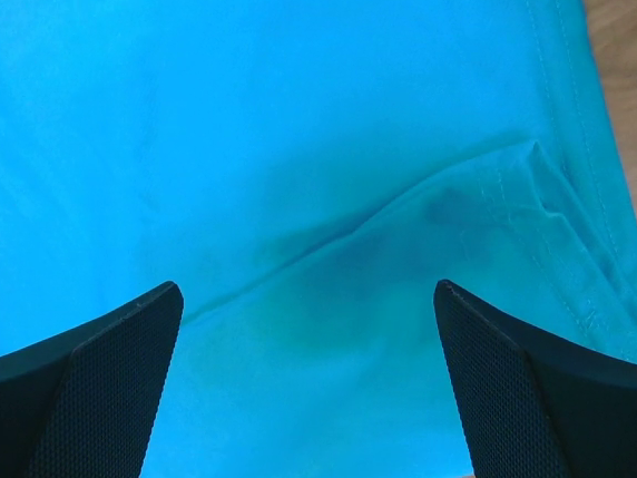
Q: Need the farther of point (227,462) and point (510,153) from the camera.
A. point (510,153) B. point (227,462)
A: B. point (227,462)
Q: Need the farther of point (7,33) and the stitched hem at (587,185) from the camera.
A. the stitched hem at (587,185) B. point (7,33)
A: B. point (7,33)
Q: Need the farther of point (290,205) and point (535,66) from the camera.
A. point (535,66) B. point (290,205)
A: B. point (290,205)
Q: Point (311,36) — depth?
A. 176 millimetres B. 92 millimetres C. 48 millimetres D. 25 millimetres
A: A. 176 millimetres
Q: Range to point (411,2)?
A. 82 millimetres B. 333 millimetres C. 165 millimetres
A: C. 165 millimetres
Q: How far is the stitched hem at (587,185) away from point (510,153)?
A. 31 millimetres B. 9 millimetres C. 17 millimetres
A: A. 31 millimetres
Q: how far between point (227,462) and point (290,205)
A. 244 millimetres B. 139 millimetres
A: B. 139 millimetres
